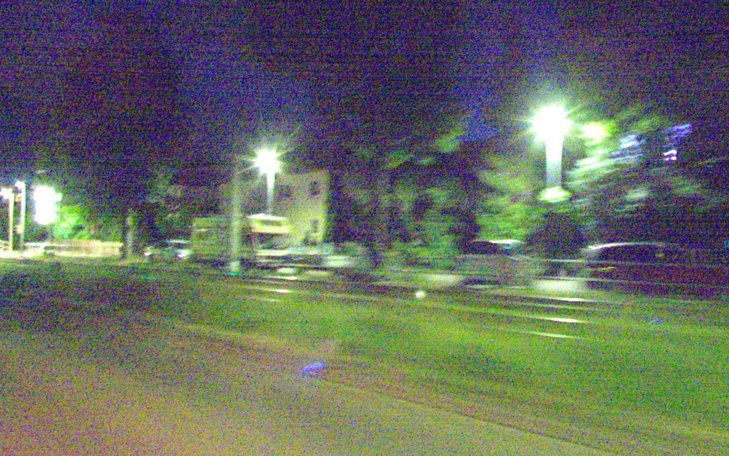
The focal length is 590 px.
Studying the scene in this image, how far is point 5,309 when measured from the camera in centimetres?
1247

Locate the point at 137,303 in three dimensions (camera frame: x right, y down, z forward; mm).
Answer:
(-4003, 1310, 11156)

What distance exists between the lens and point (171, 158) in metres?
37.0

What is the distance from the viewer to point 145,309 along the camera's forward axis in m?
10.5

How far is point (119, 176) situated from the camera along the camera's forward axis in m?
40.1

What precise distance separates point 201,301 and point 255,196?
1695 inches

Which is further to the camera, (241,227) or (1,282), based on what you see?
(241,227)

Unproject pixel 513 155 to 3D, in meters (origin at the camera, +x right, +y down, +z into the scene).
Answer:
(6.90, -3.26, 26.62)

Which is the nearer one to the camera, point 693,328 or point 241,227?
point 693,328

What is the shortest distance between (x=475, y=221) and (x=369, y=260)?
12.1 metres

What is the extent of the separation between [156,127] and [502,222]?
21.5 meters

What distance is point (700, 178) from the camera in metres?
18.5

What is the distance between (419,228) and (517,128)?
21.5 ft

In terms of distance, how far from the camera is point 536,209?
2756 cm

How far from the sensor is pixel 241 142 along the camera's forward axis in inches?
1058

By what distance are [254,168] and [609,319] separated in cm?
4470

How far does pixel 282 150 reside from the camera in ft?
177

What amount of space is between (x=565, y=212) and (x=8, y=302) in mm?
17783

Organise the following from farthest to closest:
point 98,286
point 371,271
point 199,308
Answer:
point 371,271
point 98,286
point 199,308

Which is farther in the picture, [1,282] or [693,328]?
[1,282]

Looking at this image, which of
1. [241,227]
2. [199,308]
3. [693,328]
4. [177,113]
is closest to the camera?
[693,328]

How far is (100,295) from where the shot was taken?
12662 mm

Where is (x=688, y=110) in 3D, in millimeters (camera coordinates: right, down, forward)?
(11891, -4214, 20351)
